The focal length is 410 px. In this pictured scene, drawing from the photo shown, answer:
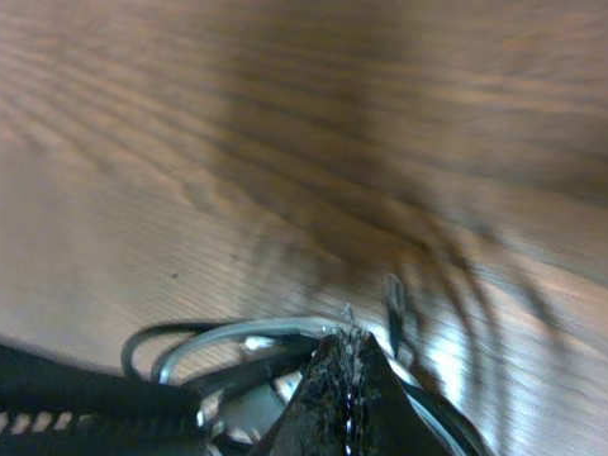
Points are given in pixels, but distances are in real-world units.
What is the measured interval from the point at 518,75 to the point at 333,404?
0.136m

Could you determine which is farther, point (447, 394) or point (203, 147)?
point (203, 147)

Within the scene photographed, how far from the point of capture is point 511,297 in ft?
0.481

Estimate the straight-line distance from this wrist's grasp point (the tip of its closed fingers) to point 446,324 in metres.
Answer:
0.081

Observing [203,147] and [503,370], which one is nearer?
[503,370]

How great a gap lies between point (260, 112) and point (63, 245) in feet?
0.604

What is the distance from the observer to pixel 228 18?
0.216 m

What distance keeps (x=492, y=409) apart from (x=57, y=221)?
0.295m

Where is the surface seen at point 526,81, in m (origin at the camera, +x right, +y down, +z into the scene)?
(0.081, -0.053, 0.143)

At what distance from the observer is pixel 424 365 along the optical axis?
164 millimetres

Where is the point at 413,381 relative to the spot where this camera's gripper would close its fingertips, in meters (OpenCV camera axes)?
(0.038, 0.029, 0.072)

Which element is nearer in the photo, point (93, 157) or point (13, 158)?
point (93, 157)

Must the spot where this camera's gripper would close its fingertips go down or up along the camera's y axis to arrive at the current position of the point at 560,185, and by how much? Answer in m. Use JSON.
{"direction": "up", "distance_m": 0.049}

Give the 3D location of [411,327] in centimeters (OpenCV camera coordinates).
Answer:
(4.4, 4.1, 16.7)

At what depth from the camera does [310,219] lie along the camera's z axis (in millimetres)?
192

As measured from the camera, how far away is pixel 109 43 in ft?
0.881

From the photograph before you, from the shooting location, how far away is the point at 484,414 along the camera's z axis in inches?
5.98

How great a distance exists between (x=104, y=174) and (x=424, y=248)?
0.211 m

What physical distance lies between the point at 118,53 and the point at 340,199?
0.182 meters

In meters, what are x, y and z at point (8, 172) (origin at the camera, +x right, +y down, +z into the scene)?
(-0.229, -0.043, 0.336)

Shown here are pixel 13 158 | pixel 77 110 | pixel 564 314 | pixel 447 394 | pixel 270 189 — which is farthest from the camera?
pixel 13 158

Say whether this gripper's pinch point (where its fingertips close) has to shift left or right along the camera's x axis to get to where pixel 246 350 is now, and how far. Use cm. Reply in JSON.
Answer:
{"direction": "left", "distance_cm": 3.6}

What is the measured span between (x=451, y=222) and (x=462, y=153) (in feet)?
0.089

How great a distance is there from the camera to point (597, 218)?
132mm

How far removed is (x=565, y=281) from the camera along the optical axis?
0.137 metres

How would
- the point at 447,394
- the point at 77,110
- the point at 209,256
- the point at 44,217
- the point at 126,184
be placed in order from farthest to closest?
the point at 44,217 > the point at 77,110 > the point at 126,184 > the point at 209,256 > the point at 447,394

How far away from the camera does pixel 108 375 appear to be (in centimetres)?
11.3
